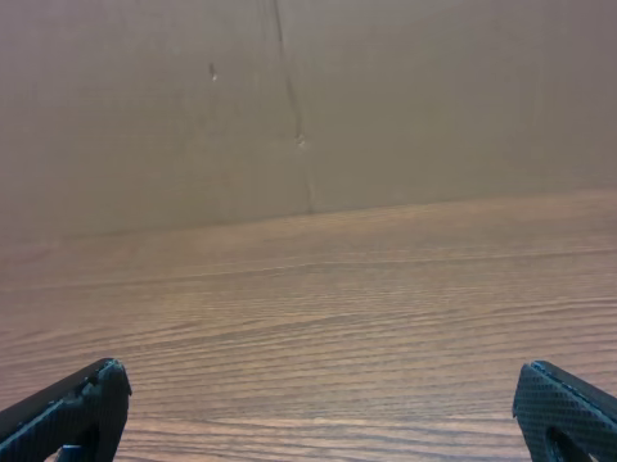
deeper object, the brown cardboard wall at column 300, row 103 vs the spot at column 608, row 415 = the brown cardboard wall at column 300, row 103
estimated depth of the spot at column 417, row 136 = 56.9 centimetres
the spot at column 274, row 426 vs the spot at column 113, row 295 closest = the spot at column 274, row 426
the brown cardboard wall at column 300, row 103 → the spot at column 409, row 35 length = 16.4 centimetres
